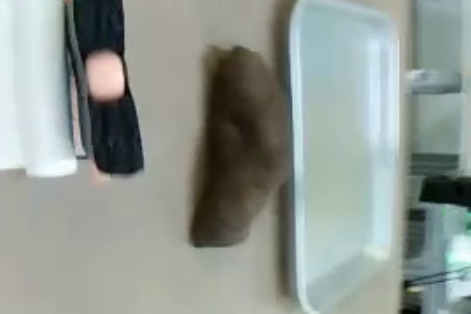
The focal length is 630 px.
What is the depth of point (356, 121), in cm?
83.1
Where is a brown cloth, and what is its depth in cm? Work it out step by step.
Position in the image: (247, 106)
Opposite edges: (233, 244), (258, 54)
Span in the image = √((258 − 233)² + (244 − 54)²) = 192 px
Real span ≈ 17.4 cm
Depth = focal length × real span ÷ span in the image = 630 × 17.4 ÷ 192 = 57.1 cm
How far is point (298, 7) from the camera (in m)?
0.624
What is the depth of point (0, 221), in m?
0.384
